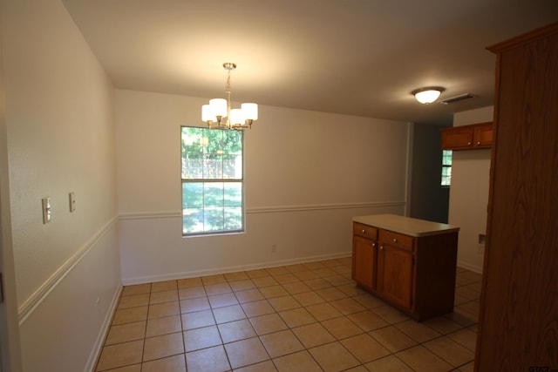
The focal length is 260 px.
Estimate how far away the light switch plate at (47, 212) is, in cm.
126.0
